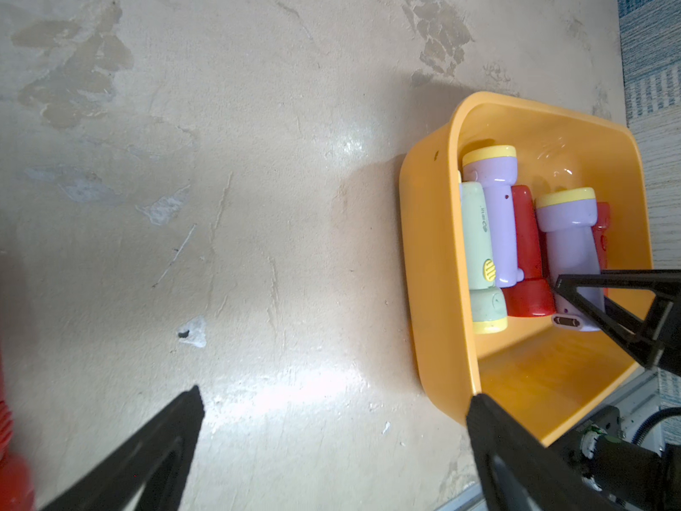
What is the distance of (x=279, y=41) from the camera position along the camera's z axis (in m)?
0.203

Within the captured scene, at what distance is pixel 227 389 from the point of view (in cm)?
18.0

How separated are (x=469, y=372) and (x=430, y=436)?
112 millimetres

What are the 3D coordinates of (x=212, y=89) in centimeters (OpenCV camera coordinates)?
(-8.2, -10.0, 18.1)

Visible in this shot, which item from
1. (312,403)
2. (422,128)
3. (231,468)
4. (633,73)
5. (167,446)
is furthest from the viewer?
(633,73)

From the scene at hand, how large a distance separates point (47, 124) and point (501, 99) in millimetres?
277

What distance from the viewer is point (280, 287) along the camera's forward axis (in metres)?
0.198

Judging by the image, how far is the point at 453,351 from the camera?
0.640 ft

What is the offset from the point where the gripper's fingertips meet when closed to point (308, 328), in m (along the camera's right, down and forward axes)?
(-0.023, 0.001, 0.110)

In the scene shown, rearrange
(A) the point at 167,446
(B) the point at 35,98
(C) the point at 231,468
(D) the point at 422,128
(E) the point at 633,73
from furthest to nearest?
(E) the point at 633,73 → (D) the point at 422,128 → (C) the point at 231,468 → (B) the point at 35,98 → (A) the point at 167,446

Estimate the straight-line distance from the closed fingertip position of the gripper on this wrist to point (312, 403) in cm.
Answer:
12.3

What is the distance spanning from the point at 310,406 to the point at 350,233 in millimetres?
122

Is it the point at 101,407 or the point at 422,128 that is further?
the point at 422,128

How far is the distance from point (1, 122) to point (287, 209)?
0.145 m

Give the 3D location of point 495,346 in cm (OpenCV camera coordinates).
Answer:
(16.6, 9.0, 30.9)

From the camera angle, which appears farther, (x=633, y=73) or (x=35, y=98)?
(x=633, y=73)

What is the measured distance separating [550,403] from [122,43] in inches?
15.92

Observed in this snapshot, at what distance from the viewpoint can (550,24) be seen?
394 millimetres

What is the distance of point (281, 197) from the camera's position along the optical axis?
0.200m

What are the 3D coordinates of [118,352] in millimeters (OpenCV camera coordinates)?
(-119, 49, 154)

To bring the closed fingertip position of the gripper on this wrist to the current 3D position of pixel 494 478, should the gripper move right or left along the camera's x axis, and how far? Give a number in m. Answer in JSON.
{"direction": "right", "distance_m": 0.045}

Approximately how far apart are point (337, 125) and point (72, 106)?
16.0 centimetres

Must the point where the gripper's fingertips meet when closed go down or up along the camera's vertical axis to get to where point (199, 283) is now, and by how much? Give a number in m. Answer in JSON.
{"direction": "up", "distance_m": 0.032}

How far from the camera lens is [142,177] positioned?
16.2cm

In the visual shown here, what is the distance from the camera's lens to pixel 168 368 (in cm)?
16.5

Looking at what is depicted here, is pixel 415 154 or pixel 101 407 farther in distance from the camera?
pixel 415 154

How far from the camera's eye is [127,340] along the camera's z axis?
0.512 ft
